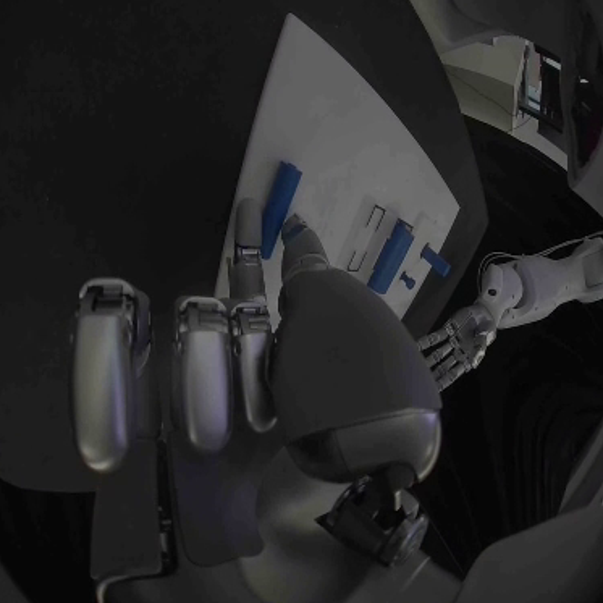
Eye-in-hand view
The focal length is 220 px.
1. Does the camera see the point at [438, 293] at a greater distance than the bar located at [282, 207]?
yes
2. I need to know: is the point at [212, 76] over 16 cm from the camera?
no
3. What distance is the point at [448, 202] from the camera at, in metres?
roughly 0.29 m
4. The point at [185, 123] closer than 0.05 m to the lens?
no
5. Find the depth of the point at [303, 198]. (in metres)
roughly 0.15 m
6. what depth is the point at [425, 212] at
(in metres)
roughly 0.26 m
